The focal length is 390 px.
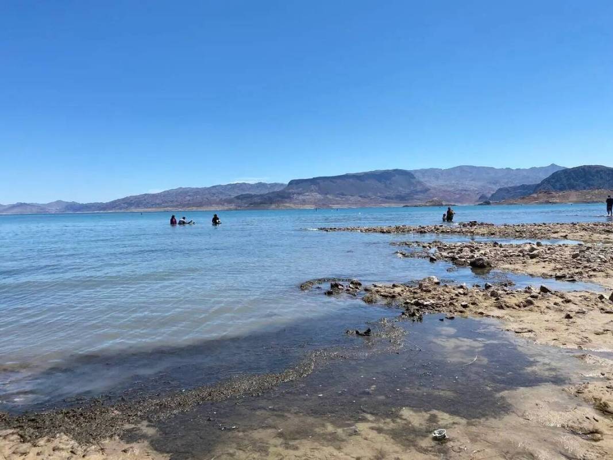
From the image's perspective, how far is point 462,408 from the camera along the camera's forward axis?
18.2 feet

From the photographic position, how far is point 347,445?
475 cm

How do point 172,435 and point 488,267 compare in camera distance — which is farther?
point 488,267

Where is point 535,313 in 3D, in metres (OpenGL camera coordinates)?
(5.70, -2.08, -9.83)

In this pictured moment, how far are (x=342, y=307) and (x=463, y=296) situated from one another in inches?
142

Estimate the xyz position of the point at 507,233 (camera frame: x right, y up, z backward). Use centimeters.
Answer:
(1730, -27, -3403)

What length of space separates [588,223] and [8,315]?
43812 millimetres

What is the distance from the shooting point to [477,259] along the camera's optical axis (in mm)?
17625

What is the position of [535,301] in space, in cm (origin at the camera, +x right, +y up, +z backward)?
(617, -193, -1065)

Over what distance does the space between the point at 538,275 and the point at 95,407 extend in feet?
48.9

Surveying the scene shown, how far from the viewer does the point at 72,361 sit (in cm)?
788

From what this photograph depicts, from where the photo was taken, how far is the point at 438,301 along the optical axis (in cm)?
1123

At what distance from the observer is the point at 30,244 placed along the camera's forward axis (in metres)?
37.9

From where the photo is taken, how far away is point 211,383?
21.9 feet

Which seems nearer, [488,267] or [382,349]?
[382,349]

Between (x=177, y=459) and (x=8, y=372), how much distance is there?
4914 millimetres

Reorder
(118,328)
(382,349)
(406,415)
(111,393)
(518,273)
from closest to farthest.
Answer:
(406,415) → (111,393) → (382,349) → (118,328) → (518,273)

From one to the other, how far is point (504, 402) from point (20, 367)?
28.2 feet

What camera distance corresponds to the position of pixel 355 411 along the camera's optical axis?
18.2 ft

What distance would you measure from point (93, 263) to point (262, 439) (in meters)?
20.6

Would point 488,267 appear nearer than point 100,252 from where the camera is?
Yes

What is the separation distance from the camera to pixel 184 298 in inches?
507

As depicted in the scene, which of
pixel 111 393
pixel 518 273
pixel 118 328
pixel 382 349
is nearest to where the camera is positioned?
pixel 111 393
